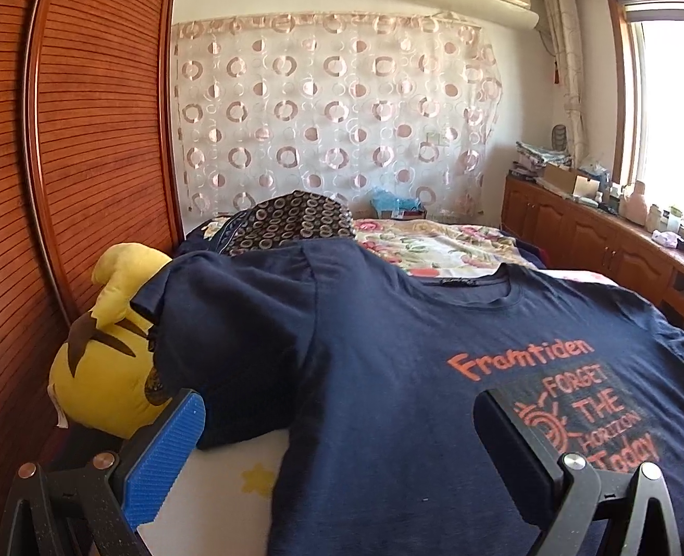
1. Which lies at a shorter distance from the camera: the surface at 257,506 or the surface at 251,453? Format: JSON
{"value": "surface at 257,506"}
2. Depth to the surface at 414,238, please. [cm] Format: JSON
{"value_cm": 131.1}
3. What is the Euclidean distance between the surface at 437,212 and the surface at 414,238, in cm? Format: JSON
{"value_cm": 96.8}
